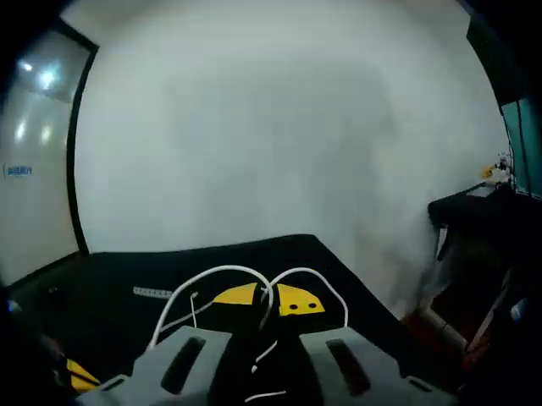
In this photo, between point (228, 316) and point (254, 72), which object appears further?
point (254, 72)

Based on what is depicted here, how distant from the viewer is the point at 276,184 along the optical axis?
607 millimetres

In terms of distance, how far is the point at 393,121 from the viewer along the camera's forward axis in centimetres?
57.9

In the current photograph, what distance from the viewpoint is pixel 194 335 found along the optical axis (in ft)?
0.162

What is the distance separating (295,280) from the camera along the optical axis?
0.335 m

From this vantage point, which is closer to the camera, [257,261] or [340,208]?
[257,261]

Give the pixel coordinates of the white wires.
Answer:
(231,268)

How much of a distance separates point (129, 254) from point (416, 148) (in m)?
1.387

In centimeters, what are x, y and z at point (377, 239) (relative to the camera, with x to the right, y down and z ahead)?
(45.6, 16.1, 64.7)

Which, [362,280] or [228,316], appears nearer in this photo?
[228,316]

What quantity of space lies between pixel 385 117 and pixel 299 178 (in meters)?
0.479

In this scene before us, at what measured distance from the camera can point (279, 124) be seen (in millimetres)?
581

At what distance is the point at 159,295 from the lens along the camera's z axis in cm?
29.3

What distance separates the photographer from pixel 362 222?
63.3cm

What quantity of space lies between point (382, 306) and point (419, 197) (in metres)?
0.709

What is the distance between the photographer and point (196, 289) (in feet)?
1.087

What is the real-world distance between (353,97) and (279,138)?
363 millimetres

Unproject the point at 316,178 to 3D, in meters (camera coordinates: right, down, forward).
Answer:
(0.163, -0.083, 0.607)
